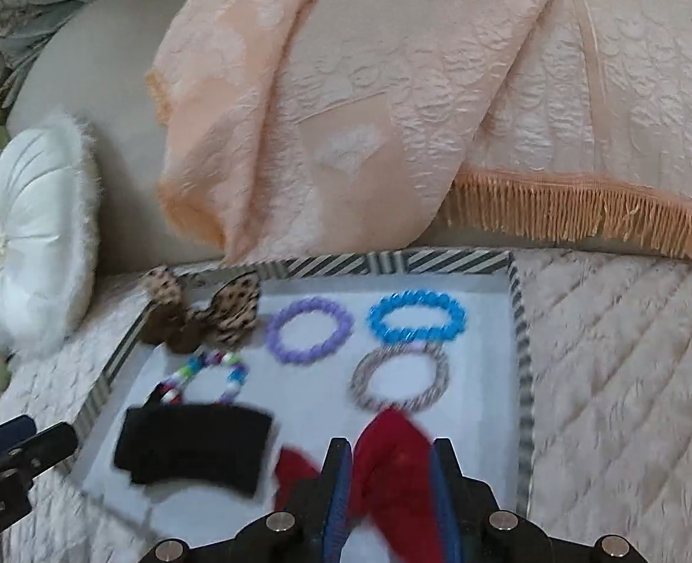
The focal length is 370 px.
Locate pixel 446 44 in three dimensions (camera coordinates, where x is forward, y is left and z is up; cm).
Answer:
(22.5, -6.5, 17.7)

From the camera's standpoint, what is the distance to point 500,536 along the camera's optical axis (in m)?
0.060

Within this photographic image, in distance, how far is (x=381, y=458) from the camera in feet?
0.535

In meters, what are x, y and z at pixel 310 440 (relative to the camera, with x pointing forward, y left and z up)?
(0.208, 0.023, -0.094)

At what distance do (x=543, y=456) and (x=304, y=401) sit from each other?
15.2 cm

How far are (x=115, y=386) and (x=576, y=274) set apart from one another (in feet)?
1.345

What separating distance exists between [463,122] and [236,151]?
0.205 m

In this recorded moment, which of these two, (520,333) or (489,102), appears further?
(489,102)

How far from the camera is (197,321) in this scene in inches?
11.71

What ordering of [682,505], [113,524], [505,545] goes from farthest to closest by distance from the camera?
[113,524], [682,505], [505,545]

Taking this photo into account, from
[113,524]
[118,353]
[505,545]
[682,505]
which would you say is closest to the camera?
[505,545]

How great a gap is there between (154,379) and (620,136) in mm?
432

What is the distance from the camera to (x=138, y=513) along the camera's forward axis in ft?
0.637

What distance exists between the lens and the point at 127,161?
44.7cm

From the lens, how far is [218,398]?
0.838 ft

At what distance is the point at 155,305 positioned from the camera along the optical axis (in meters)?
0.333

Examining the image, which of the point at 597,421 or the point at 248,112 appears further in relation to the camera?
the point at 248,112

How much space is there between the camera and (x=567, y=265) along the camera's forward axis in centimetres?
27.4

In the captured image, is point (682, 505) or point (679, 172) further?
point (679, 172)

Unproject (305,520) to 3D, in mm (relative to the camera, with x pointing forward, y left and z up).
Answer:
(74, 11, -55)

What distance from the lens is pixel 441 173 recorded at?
0.880 ft

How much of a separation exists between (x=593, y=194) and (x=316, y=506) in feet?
0.943

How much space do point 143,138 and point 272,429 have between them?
421 mm
